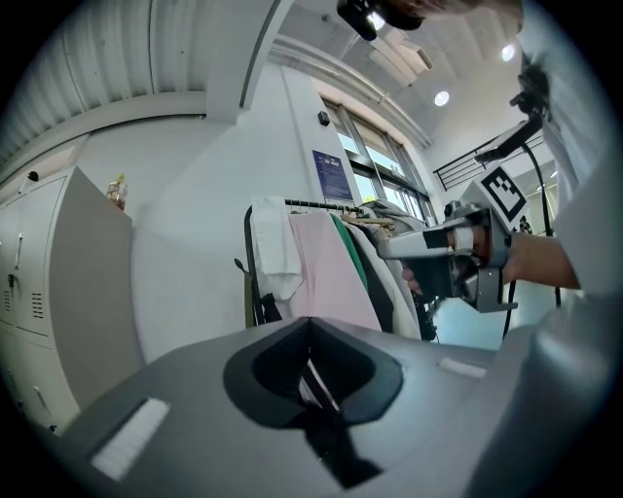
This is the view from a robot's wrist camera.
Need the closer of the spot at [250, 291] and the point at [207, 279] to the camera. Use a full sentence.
Of the two, the spot at [250, 291] and the point at [207, 279], the one nearest the camera is the spot at [250, 291].
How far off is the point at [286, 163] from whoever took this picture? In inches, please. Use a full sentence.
The point at [286, 163] lies at roughly 36.2 inches from the camera.
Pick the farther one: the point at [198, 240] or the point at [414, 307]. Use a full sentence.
Seen from the camera, of the point at [198, 240] and the point at [414, 307] the further one is the point at [198, 240].
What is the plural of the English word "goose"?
Geese
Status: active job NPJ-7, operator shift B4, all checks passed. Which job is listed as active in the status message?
NPJ-7
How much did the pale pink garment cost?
The photo doesn't show what the garment cost, so I can't tell.
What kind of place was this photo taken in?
It is an indoor room with white walls and high windows.
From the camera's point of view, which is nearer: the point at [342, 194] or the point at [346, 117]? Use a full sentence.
Between the point at [342, 194] and the point at [346, 117], the one more in the foreground is the point at [342, 194].
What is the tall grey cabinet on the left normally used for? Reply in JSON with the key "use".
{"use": "storing belongings or supplies"}
